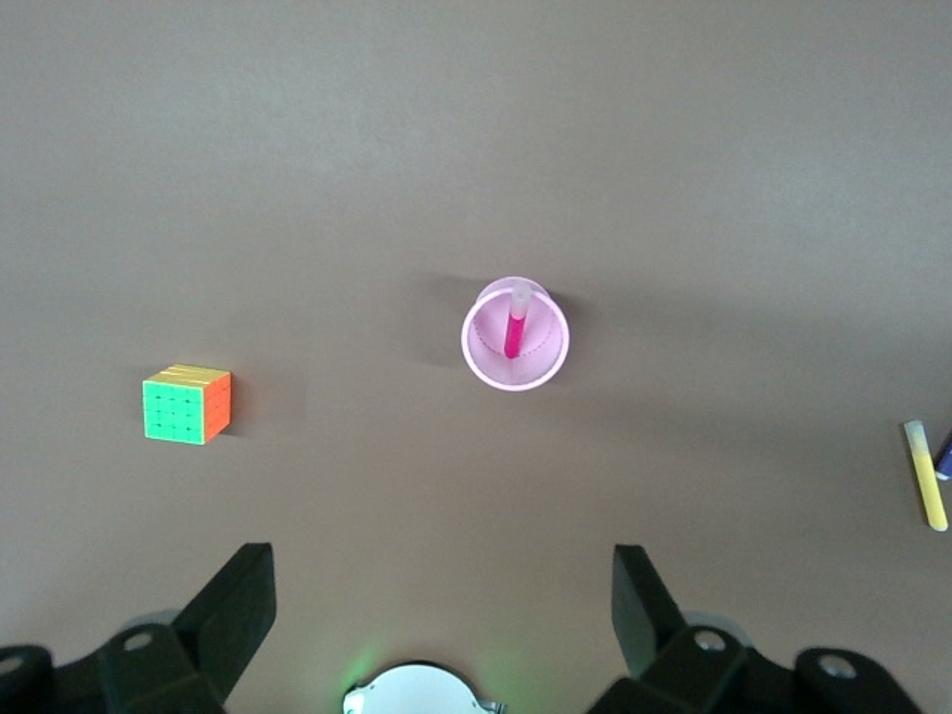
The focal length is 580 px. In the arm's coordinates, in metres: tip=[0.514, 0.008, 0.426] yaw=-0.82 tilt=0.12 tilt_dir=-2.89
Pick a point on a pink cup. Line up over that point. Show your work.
Pink cup: pixel (476, 359)
Spot straight below the gripper: (494, 342)
Error right in the picture ≈ -0.014 m
Error up in the picture ≈ -0.003 m
Picture right, in the arm's axes = (cos(yaw), sin(yaw)) = (cos(-0.82), sin(-0.82)) = (0.682, -0.731)
Picture up, in the arm's axes = (-sin(yaw), cos(yaw)) = (0.731, 0.682)
Move = error right · picture right + error up · picture up = -0.014 · (0.682, -0.731) + (-0.003) · (0.731, 0.682) = (-0.012, 0.008) m
Target = tip + move = (0.514, 0.008) + (-0.012, 0.008) = (0.502, 0.016) m
Length of the move = √((-0.012)² + 0.008²) = 0.014 m
Lined up already (within 0.02 m)? 0.014 < 0.02, so yes
